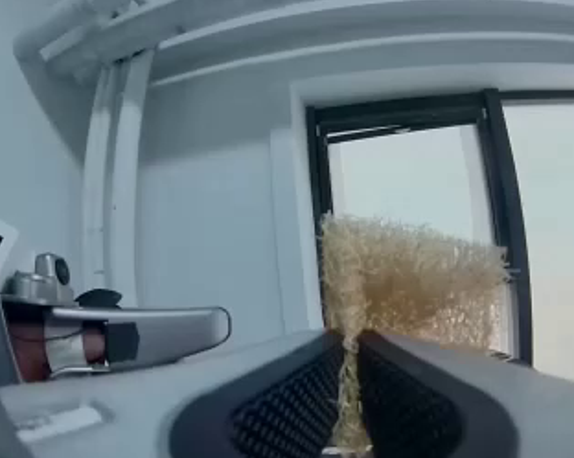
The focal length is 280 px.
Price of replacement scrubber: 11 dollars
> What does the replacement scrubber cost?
11 dollars
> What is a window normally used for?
A window is normally used to let in light and fresh air.
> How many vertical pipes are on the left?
There are two vertical pipes on the left.
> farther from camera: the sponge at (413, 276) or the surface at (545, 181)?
surface at (545, 181)
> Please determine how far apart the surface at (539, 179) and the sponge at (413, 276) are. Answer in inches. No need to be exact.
61
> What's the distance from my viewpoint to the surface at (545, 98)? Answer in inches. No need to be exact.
39
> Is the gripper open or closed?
The gripper is closed, with its fingers pinching a tan, bristly object.
